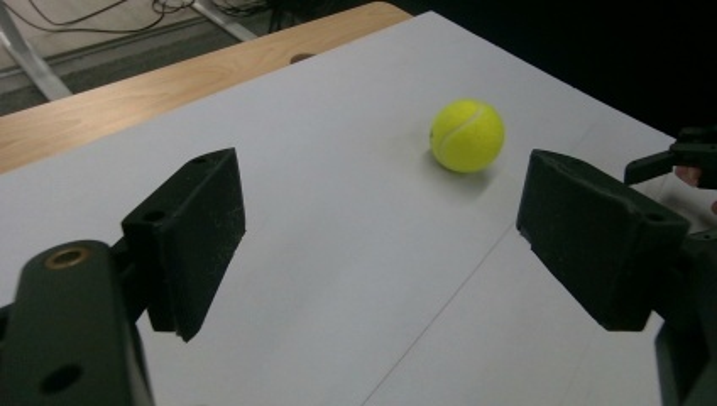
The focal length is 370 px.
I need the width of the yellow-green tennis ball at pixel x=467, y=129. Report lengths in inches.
2.5

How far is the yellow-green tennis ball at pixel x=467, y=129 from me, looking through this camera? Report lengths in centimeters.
31.4

